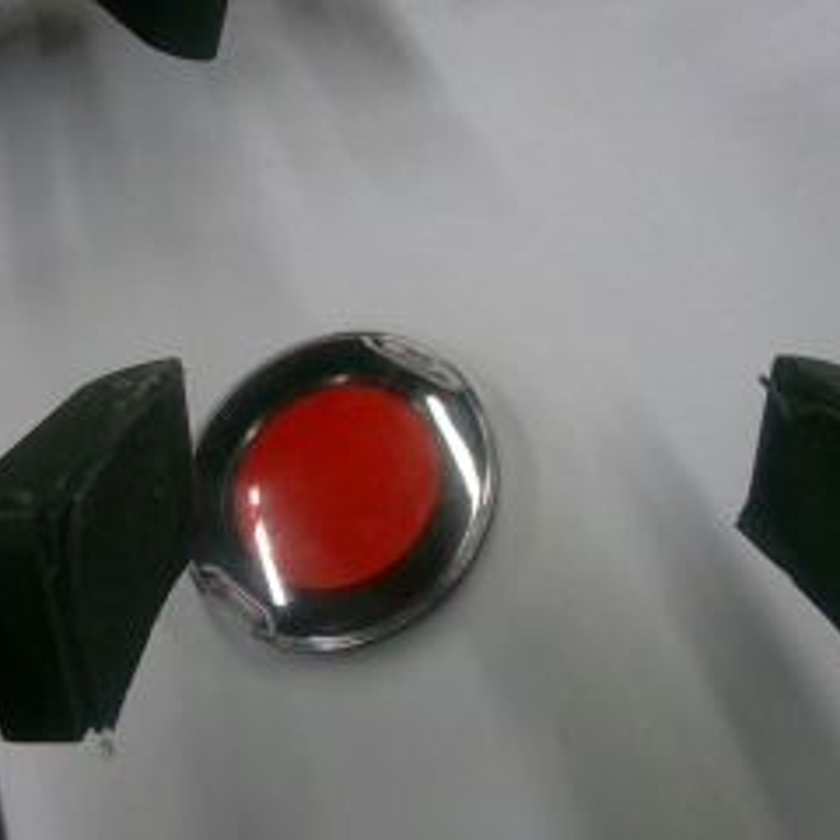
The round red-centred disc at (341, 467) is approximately 3.9 cm in width.
